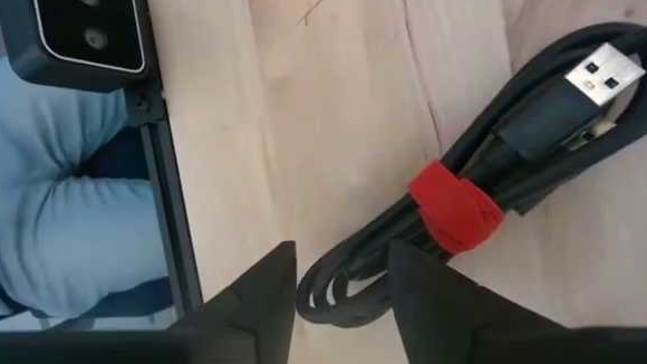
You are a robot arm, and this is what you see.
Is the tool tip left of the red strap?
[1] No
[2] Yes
2
